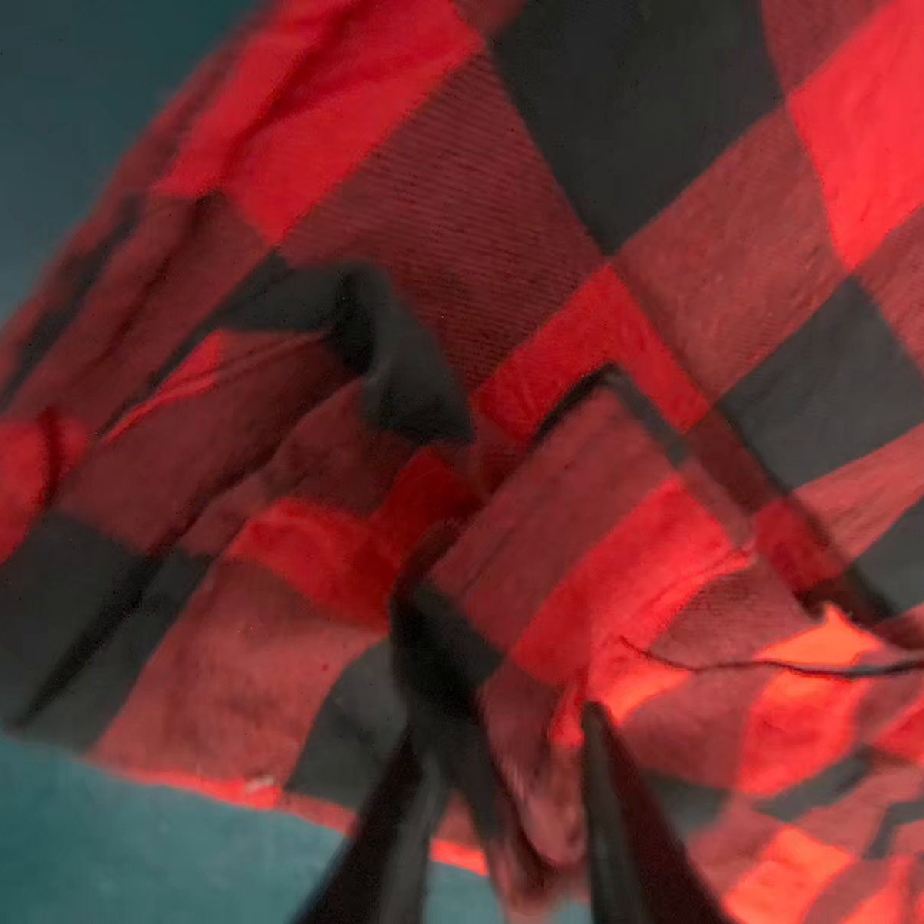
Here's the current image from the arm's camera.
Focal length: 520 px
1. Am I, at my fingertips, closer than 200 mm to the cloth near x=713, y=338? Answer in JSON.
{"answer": true}
